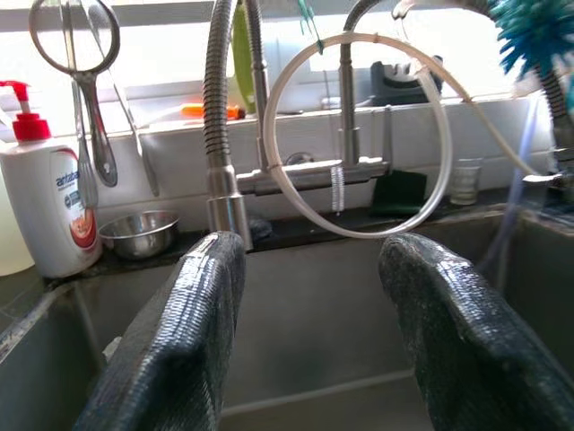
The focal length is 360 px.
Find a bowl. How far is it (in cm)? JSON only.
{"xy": [140, 235], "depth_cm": 38.0}
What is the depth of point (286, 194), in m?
0.39
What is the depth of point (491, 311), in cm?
6.3
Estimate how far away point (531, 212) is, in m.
0.43
